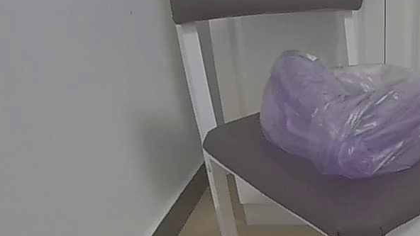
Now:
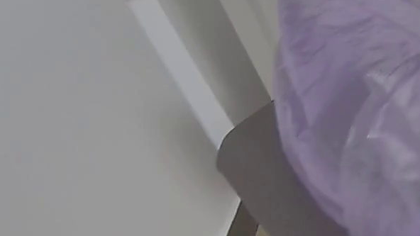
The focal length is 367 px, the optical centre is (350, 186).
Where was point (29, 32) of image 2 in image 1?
[76, 19]
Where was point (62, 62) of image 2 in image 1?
[89, 50]
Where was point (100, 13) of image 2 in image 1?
[120, 24]
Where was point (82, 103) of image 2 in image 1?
[93, 85]
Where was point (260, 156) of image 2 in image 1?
[237, 140]
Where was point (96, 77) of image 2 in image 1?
[106, 70]
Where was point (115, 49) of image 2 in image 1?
[123, 55]
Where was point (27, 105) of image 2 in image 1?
[61, 70]
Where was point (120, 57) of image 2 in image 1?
[124, 62]
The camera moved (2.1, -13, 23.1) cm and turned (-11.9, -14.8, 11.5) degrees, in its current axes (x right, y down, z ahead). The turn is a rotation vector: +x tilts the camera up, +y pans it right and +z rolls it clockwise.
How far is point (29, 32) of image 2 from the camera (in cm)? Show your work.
Same point in image 1: (76, 19)
Lens distortion: too large to triangulate
Depth by eye ~ 40.6 cm
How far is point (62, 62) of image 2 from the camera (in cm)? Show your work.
Same point in image 1: (89, 50)
Lens distortion: too large to triangulate
Depth by eye ~ 46.1 cm
